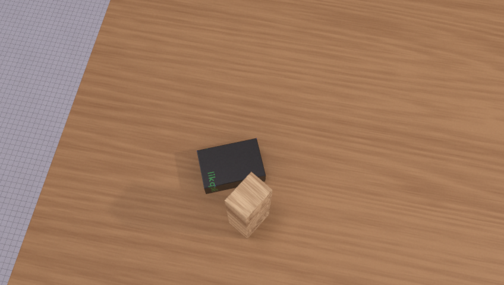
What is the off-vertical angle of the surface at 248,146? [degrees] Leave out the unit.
90
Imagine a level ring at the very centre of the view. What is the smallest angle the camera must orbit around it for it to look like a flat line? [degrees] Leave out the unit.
69
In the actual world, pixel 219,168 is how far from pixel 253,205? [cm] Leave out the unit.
11.2
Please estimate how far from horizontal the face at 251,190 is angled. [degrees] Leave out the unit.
0
